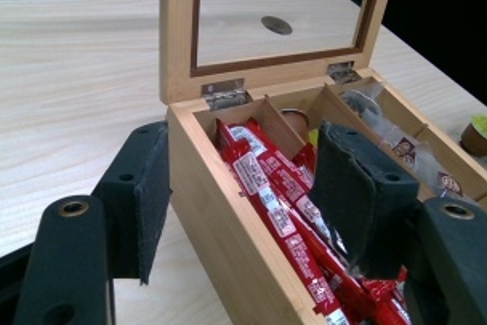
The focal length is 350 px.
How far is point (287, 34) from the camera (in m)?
0.28
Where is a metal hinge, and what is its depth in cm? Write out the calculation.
Position in the image: (225, 95)
Opposite edges: (222, 81), (226, 108)
Size in pixels = sqrt((226 - 222)^2 + (108 - 81)^2) = 27 px
True size ≈ 2.1 cm
Distance from the camera = focal length * true size / size in pixels = 350 * 2.1 / 27 = 27.2 cm
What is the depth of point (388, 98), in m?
0.33
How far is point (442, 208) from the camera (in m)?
0.07
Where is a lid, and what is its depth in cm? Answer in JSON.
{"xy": [255, 40], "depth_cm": 26.8}
